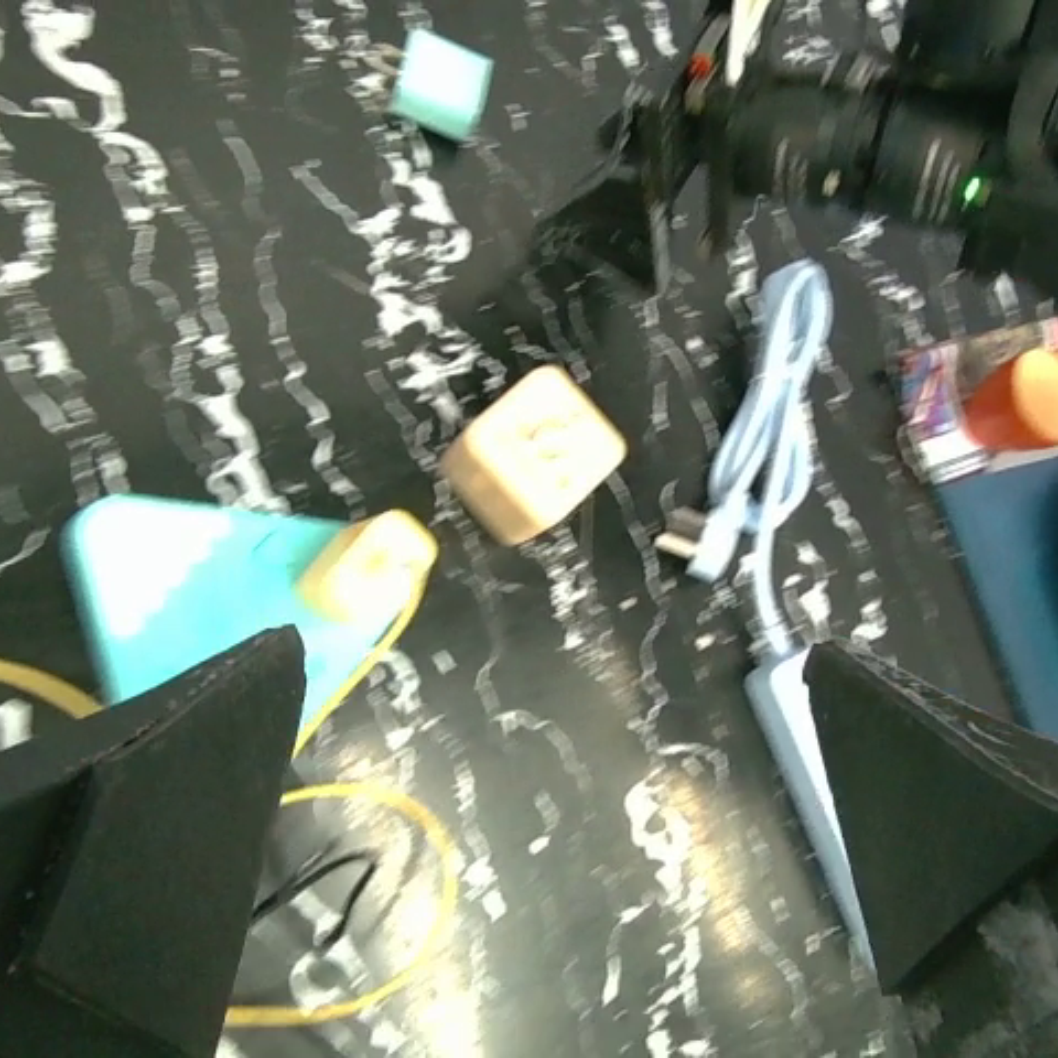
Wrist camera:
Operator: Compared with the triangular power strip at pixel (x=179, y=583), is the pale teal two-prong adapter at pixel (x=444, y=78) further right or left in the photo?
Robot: right
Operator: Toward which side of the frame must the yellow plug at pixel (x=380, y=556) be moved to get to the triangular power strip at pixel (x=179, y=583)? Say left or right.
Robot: left
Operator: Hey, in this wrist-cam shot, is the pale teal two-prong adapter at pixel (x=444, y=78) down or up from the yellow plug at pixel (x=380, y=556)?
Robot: up
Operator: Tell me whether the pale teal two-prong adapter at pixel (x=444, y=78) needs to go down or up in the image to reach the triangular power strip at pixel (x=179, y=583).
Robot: down
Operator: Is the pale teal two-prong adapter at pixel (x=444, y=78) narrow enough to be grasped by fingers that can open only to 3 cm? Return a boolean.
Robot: false
